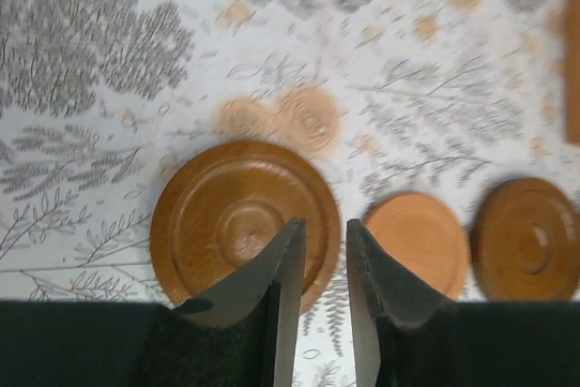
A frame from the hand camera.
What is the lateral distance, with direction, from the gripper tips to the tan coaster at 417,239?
right: 0.060 m
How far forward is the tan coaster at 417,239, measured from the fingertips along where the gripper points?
0.066 m
